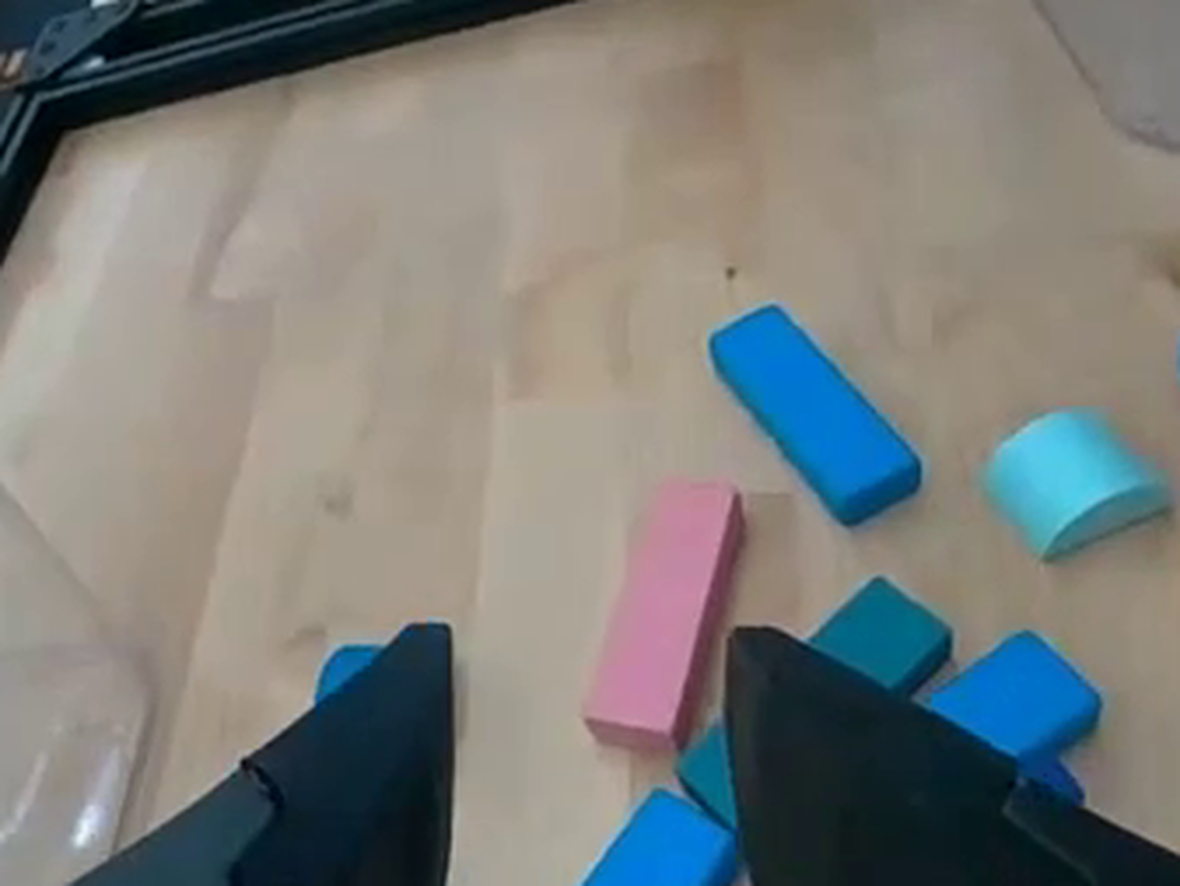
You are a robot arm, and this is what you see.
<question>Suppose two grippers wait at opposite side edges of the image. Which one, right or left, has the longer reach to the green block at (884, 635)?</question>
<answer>Left</answer>
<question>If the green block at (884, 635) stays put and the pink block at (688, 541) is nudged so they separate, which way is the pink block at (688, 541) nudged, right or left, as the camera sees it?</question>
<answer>Left</answer>
